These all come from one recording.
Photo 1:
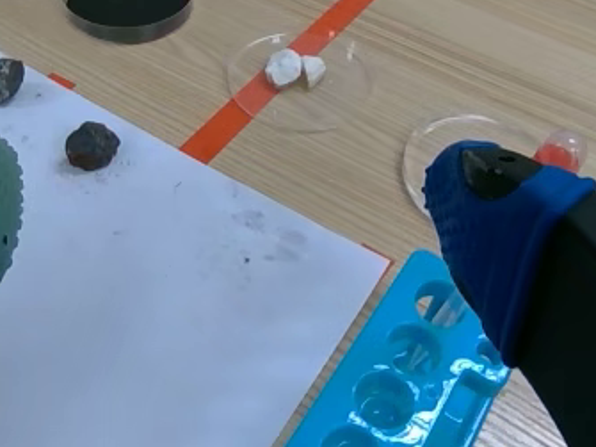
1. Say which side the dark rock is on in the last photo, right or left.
Left.
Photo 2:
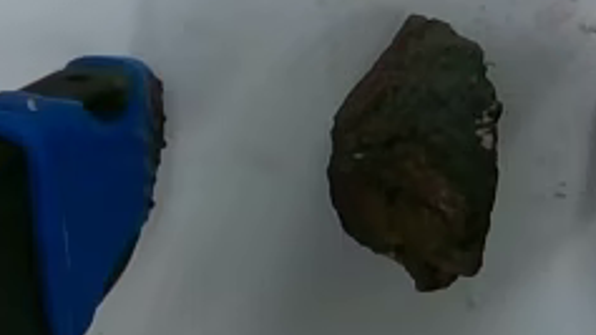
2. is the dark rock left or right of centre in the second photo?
Right.
